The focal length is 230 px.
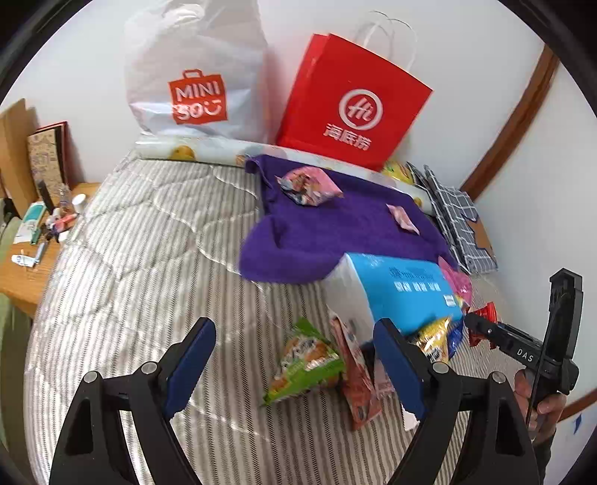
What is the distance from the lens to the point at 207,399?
14.2cm

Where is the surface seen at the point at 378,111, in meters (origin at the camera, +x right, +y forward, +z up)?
(0.159, 0.345, 0.278)

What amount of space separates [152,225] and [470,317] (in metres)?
0.382

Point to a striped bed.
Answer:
(149, 261)

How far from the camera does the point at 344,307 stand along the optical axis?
0.694ft

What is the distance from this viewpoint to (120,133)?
36.8cm

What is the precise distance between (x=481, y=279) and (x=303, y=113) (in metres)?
0.543

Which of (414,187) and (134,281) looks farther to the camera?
(414,187)

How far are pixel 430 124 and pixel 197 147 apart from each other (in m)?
0.576

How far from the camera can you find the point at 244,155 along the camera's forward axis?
328mm

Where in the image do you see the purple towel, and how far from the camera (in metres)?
(336, 235), 0.314 metres

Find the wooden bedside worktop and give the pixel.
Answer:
(25, 277)

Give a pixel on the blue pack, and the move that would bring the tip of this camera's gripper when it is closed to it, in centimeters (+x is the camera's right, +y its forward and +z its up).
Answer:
(402,290), offset (10.3, 6.9, 0.5)

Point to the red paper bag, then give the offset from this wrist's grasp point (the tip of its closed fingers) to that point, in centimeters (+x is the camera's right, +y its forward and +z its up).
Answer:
[351,104], offset (10.3, 20.6, 31.5)

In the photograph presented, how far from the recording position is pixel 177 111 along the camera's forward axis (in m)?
0.269

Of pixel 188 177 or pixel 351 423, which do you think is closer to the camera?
pixel 351 423

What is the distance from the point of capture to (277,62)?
329mm

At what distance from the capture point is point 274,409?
6.03 inches

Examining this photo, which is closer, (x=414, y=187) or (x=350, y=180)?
(x=350, y=180)

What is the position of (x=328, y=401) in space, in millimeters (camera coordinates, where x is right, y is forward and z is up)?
(29, 168, -122)

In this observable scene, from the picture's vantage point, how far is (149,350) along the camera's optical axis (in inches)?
5.87

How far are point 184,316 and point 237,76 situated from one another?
32.1 centimetres
